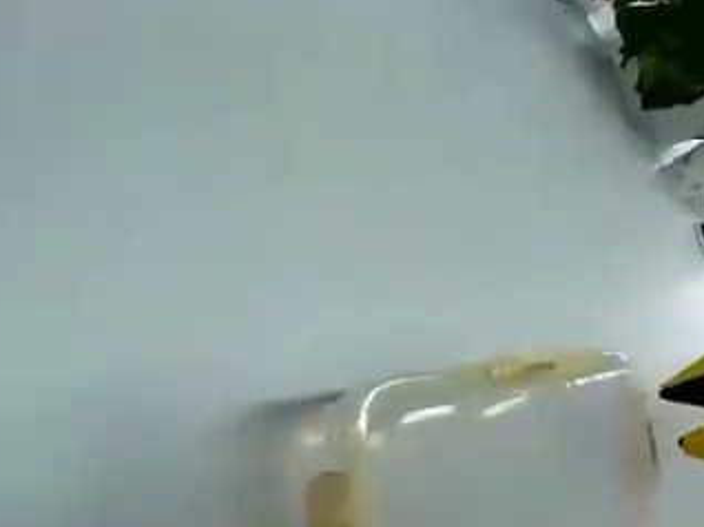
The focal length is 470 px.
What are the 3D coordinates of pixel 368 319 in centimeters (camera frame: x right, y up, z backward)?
(0.8, -2.6, -21.6)

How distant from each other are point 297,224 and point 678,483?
391mm

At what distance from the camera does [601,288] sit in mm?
322

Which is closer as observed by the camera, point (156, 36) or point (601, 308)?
point (156, 36)

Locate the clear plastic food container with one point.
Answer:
[483, 494]

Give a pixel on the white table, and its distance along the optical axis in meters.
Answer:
(47, 200), 0.166 meters

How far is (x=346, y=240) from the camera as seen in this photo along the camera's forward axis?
0.225m

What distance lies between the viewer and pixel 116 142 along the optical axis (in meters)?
0.188

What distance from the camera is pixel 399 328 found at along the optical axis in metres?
0.222

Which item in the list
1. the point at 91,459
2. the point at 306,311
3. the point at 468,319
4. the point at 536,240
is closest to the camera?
the point at 91,459

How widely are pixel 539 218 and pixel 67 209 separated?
0.283 metres

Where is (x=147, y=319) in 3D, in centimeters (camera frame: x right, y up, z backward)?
(-8.0, -1.9, -17.0)

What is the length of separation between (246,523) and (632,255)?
1.229 ft

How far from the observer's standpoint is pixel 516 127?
1.098 ft

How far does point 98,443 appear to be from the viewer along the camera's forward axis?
0.145 meters

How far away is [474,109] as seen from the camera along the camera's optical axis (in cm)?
31.5

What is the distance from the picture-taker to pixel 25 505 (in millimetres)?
122

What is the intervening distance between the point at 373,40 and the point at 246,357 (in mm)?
222
